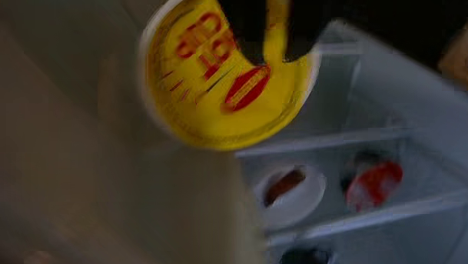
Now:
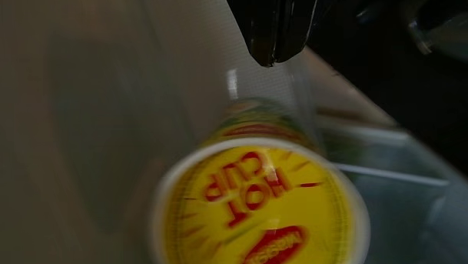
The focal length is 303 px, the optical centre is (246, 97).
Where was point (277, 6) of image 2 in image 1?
moved
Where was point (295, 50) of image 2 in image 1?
on the gripper
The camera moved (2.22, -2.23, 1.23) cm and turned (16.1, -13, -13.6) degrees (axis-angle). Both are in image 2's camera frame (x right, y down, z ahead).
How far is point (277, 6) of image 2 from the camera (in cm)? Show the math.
Same point in image 1: it moved, so can't triangulate
Estimated depth ≈ 7.4 cm
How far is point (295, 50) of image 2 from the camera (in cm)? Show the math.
Same point in image 1: it moves with the camera, so can't triangulate
Estimated depth ≈ 9.0 cm
